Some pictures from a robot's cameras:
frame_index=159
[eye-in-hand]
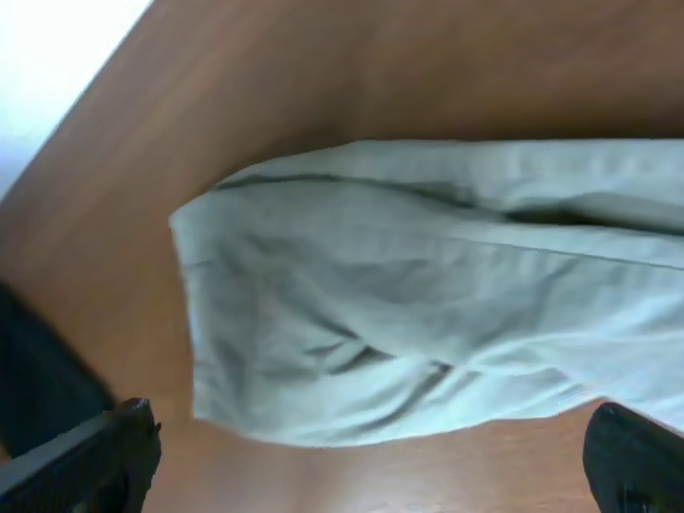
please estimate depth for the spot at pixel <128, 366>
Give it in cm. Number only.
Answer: 59.4
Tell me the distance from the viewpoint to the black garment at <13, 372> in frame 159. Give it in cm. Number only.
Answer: 78.9
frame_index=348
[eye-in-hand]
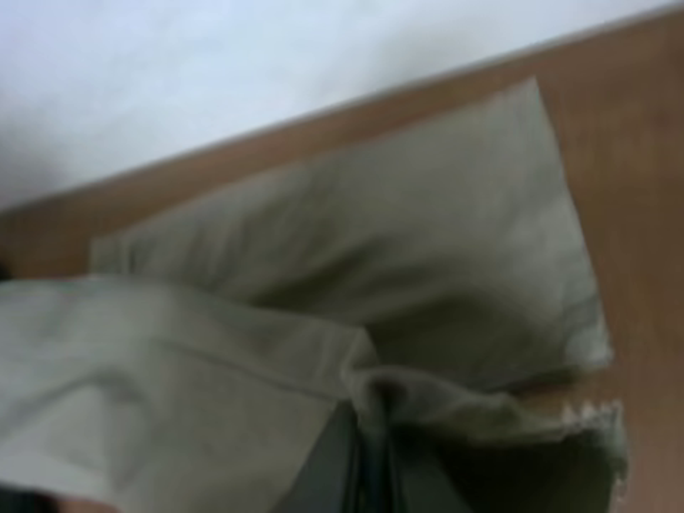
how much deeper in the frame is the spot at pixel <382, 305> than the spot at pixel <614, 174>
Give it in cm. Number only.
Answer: 6.3
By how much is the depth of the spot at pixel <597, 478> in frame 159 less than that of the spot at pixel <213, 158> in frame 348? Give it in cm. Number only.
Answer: 51.9
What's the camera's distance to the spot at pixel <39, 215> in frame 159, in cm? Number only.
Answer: 73.4
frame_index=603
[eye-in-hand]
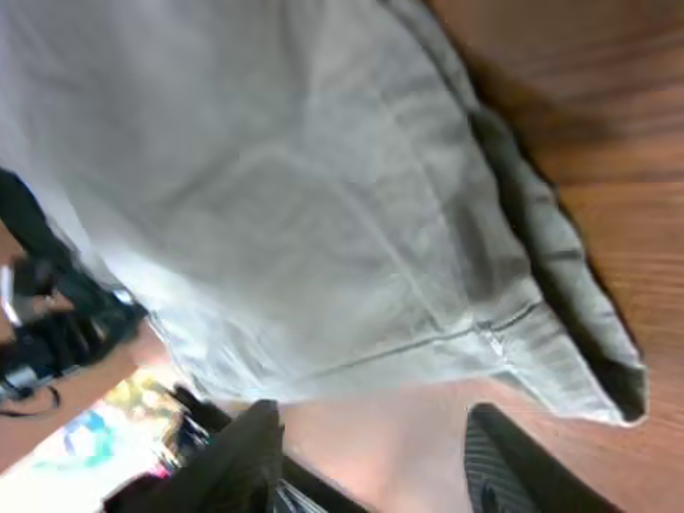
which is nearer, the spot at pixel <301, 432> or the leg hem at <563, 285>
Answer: leg hem at <563, 285>
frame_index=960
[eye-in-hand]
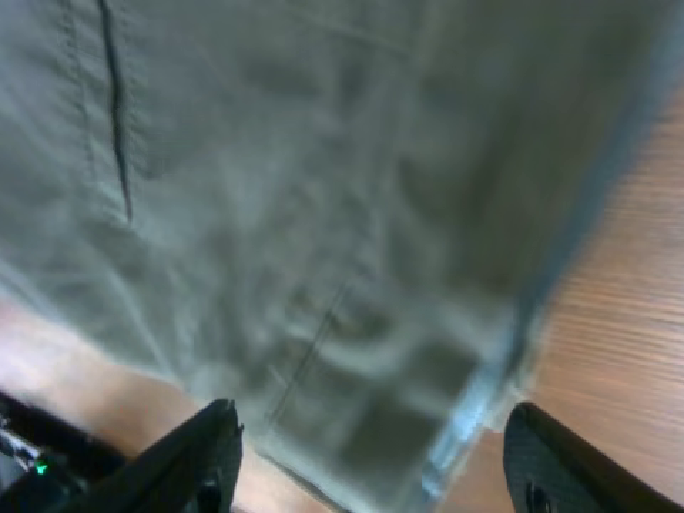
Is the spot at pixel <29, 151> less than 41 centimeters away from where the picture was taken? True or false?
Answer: true
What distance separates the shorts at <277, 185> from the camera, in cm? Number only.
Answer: 13.8
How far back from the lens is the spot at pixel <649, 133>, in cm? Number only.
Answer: 8.2
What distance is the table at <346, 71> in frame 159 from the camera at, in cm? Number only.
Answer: 38.4
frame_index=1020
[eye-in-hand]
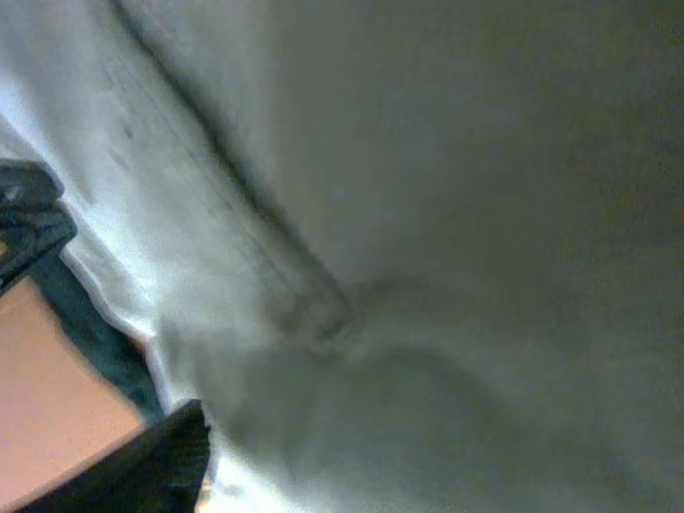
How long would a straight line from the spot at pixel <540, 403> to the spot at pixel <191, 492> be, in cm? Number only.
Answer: 7.3
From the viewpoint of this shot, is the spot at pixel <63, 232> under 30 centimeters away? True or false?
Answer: true
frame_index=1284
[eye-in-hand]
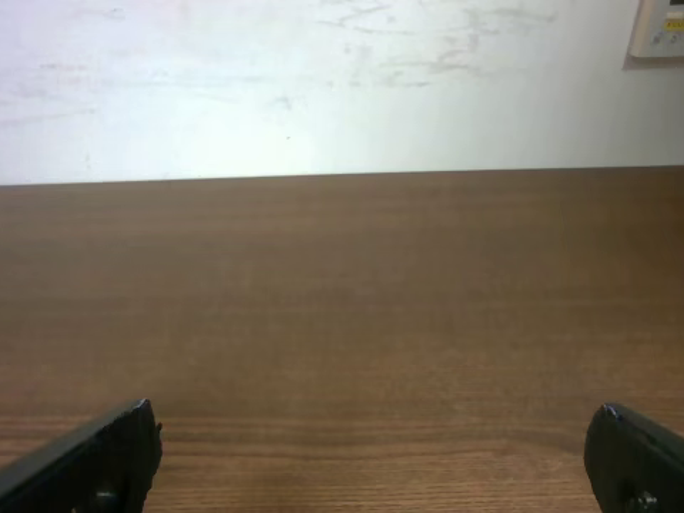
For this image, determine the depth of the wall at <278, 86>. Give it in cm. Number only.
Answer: 56.2
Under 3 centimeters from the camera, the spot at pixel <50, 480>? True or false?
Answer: false
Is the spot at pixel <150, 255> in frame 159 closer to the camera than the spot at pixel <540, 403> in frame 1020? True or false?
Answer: false
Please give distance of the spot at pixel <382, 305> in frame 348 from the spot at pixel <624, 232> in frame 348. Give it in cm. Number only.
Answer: 19.4
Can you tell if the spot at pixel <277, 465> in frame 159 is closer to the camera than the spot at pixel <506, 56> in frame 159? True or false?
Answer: false
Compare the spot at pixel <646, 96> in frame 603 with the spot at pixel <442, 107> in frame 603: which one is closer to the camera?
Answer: spot at pixel <646, 96> in frame 603
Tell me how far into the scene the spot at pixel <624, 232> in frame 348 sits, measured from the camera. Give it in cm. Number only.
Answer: 31.5
